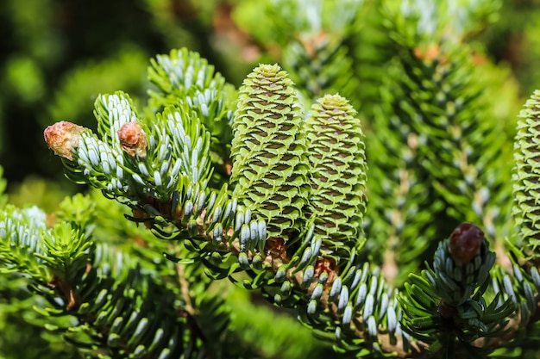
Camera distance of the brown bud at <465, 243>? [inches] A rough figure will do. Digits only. 11
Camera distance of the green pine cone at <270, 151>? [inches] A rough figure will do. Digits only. 12
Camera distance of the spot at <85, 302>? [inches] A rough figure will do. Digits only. 13
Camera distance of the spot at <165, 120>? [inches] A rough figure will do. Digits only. 12
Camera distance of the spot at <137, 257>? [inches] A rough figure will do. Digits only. 15
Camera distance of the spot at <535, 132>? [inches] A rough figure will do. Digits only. 12
